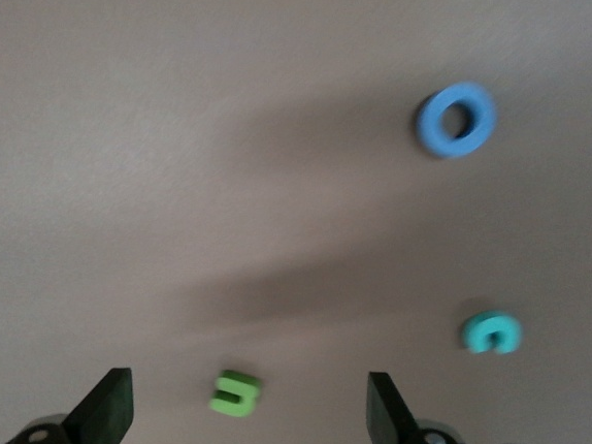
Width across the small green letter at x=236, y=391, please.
about 1.0 inches
